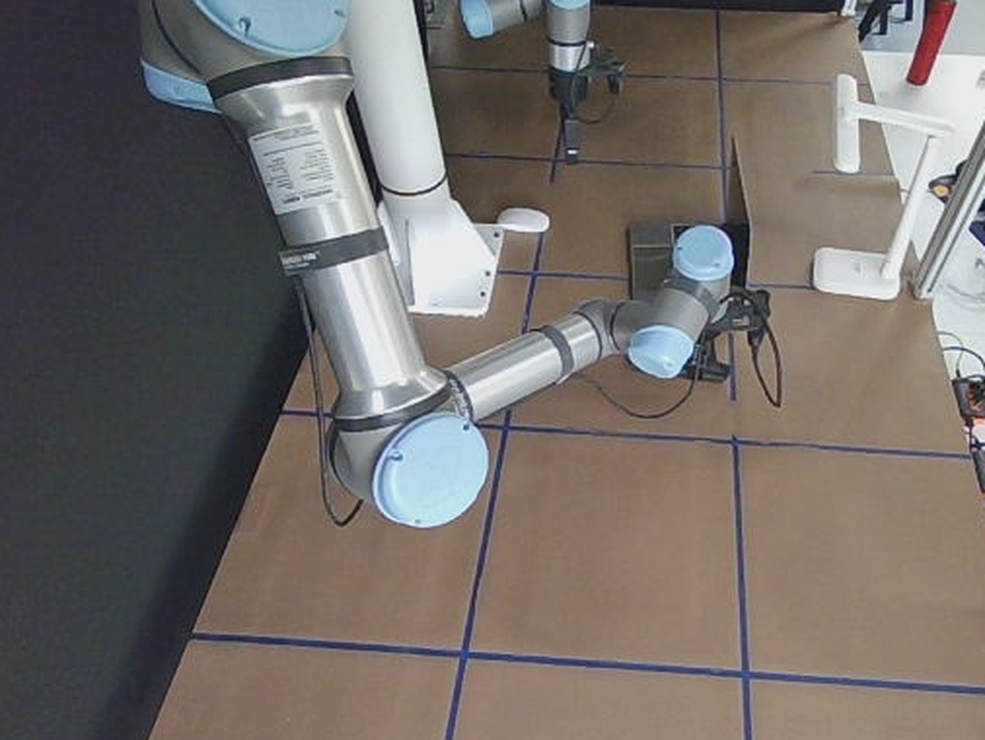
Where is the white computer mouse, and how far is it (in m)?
(518, 219), 1.553 m
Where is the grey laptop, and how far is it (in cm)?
(651, 248), 150.9 cm
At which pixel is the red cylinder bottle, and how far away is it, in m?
(935, 30), 2.010 m
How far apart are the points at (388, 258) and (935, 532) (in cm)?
92.1
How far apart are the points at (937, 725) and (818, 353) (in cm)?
68.0
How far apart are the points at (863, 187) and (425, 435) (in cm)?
138.0
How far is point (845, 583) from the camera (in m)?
1.090
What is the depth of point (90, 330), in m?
0.898
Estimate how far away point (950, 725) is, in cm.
96.7
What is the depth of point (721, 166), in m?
1.700
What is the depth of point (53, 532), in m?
0.873
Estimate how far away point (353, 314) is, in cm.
64.2
